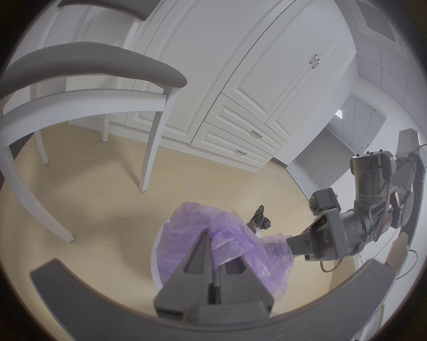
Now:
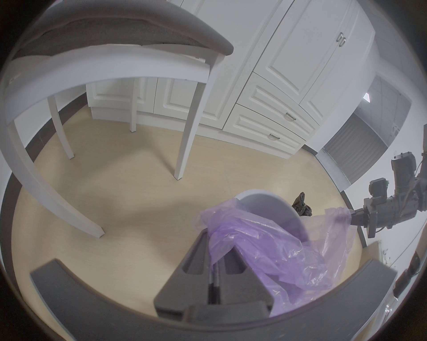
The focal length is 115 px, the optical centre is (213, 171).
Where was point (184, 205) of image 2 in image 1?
[146, 216]
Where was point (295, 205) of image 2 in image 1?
[255, 217]
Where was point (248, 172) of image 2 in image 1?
[213, 186]
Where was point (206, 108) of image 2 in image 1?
[175, 124]
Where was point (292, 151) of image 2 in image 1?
[259, 165]
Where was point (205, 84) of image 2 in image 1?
[162, 112]
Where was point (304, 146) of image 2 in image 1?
[273, 159]
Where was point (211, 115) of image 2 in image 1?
[180, 130]
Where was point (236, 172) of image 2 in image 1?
[201, 185]
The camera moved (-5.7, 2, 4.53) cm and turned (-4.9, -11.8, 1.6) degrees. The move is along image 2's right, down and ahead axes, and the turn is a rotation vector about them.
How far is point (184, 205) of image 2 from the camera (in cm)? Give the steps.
In image 1: (146, 216)
Lens distortion: too large to triangulate
Depth ≈ 38.7 cm
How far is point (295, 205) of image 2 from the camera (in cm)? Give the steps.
In image 1: (255, 217)
Lens distortion: too large to triangulate
Depth ≈ 44.9 cm
